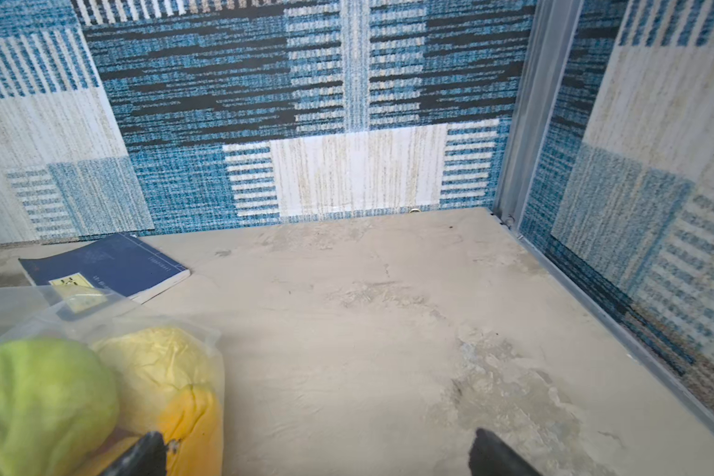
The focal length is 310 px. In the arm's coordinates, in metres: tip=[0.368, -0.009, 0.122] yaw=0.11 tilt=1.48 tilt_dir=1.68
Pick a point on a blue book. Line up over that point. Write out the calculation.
Blue book: pixel (117, 263)
Going straight down, the gripper lands: below the image
Error right in the image ≈ -0.257 m
Error up in the image ≈ 0.293 m
Image right, in the arm's axes = (cos(yaw), sin(yaw)) = (cos(0.11), sin(0.11)) = (0.994, 0.110)
Image up, in the arm's axes = (-sin(yaw), cos(yaw)) = (-0.110, 0.994)
Move = error right × image right + error up × image up = -0.257 × (0.994, 0.110) + 0.293 × (-0.110, 0.994) = (-0.288, 0.263) m
New position = tip + move = (0.368, -0.009) + (-0.288, 0.263) = (0.080, 0.254) m
Length of the move = √((-0.288)² + 0.263²) = 0.390 m
Lined up already (within 0.02 m)? 0.390 ≥ 0.02, so no
